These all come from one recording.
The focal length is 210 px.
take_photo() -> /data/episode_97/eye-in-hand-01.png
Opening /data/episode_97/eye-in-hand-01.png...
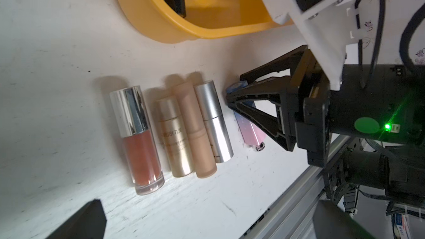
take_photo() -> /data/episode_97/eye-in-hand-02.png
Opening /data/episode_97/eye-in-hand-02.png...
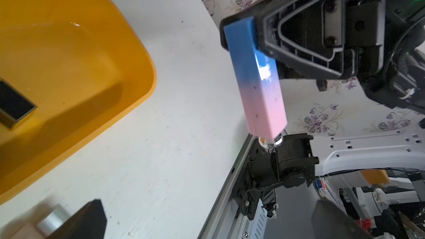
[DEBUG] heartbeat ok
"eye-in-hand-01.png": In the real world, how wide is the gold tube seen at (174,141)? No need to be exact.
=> 0.02 m
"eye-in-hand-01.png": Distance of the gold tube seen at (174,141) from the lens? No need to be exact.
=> 0.18 m
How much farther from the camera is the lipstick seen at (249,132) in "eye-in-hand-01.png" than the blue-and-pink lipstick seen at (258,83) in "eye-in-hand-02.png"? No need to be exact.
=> 0.11 m
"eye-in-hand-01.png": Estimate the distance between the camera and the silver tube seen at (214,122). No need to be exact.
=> 0.20 m
